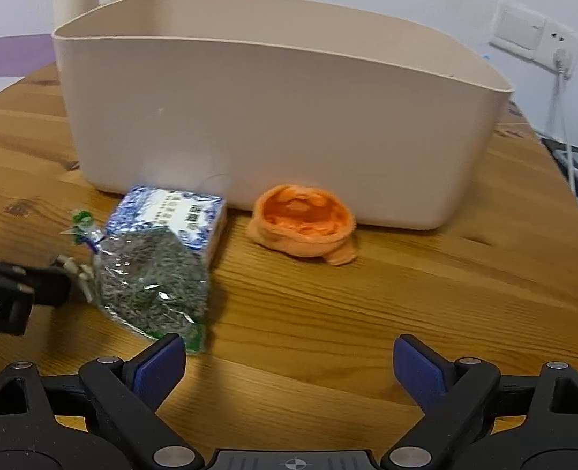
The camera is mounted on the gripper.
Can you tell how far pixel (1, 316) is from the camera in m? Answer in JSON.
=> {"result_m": 0.128}
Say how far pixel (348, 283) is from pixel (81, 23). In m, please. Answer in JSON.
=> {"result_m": 0.262}
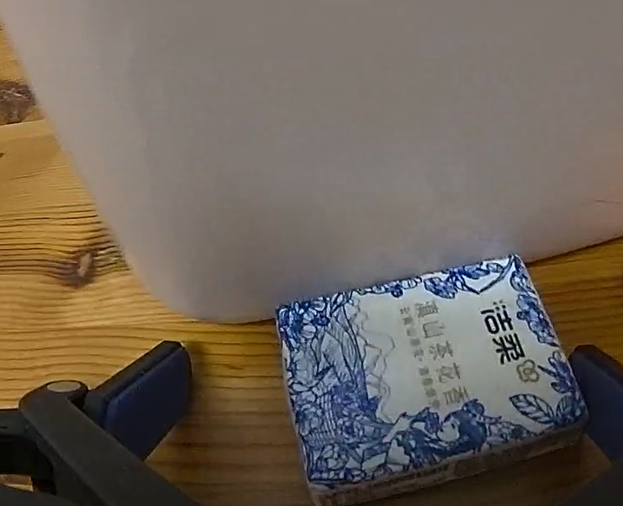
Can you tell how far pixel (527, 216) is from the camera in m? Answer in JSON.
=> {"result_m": 0.141}
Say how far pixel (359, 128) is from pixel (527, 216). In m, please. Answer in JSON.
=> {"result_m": 0.056}
